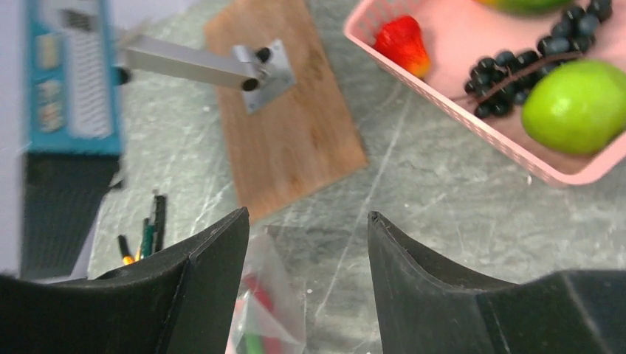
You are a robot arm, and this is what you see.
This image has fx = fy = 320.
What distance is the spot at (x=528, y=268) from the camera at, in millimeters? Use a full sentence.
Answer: From the viewpoint of this photo, the spot at (x=528, y=268) is 312 mm away.
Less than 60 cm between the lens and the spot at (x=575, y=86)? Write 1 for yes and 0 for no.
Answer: 1
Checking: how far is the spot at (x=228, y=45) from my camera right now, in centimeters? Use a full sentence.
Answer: The spot at (x=228, y=45) has a depth from the camera of 60.4 cm.
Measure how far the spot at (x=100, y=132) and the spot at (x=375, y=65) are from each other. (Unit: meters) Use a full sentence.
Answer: Going straight from the spot at (x=100, y=132) to the spot at (x=375, y=65) covers 0.361 m.
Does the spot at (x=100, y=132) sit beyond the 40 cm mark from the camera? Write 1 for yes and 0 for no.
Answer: 0
